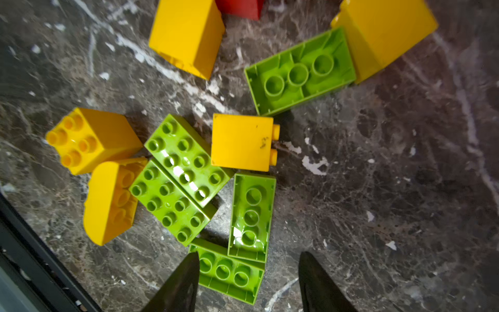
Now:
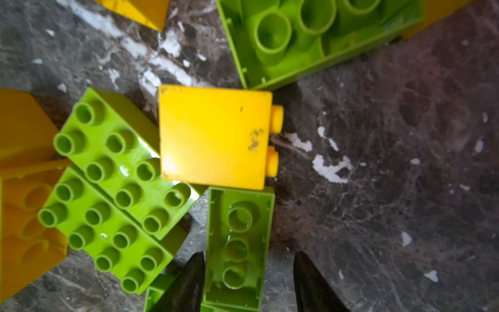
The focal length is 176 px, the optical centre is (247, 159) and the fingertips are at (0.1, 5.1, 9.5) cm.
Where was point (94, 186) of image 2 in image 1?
[165, 172]
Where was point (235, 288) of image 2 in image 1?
[249, 246]
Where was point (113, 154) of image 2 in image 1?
[180, 152]
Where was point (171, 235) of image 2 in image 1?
[209, 206]
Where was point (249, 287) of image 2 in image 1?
[259, 246]
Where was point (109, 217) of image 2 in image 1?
[172, 191]
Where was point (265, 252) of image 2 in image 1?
[269, 218]
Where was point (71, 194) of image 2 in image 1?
[152, 175]
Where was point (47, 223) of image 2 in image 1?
[135, 194]
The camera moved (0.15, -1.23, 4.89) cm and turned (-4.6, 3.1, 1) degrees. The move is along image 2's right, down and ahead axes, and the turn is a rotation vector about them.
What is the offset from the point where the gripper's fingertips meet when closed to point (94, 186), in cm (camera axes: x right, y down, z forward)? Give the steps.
In image 1: (165, 172)
Lens distortion: small
With the camera's turn undone = (165, 172) rotated by (4.6, -3.1, -1) degrees = (153, 160)
Shift in x = 153 − 94 = 59 px
Pixels from centre = 153 − 247 = -94 px
Depth = (focal length × move right − pixels from centre × move ahead) / shift = (176 × 0.15 − (-94) × 4.89) / 59 = (26.4 − (-459.66)) / 59 = 486.06 / 59 = 8.2 cm
Right of the camera = (x − centre x) × depth / focal length = (94 − 247) × 8.2 / 176 = -7.1 cm
Down from the camera = (y − centre y) × depth / focal length = (186 − 159) × 8.2 / 176 = 1.3 cm
From the fingertips = (right, down, depth) − fingertips = (-7.1, 1.3, 8.2) − (0.1, 5.1, 9.5) = (-7.2, -3.8, -1.3) cm
Between the fingers? no
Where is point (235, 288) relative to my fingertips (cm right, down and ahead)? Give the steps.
In image 1: (249, 246)
Lens distortion: small
With the camera's turn undone = (249, 246) rotated by (4.6, -3.1, -1) degrees = (241, 229)
Shift in y = 229 − 288 = -59 px
Pixels from centre = 229 − 159 = 70 px
Depth = (focal length × move down − pixels from centre × move ahead) / shift = (176 × (-1.23) − 70 × 4.89) / (-59) = (-216.48 − 342.3) / (-59) = -558.78 / (-59) = 9.5 cm
Right of the camera ≈ -0.6 cm
Down from the camera ≈ 6.5 cm
From the fingertips = (right, down, depth) − fingertips = (-0.6, 6.5, 9.5) − (0.1, 5.1, 9.5) = (-0.7, 1.4, 0.0) cm
Between the fingers? maybe
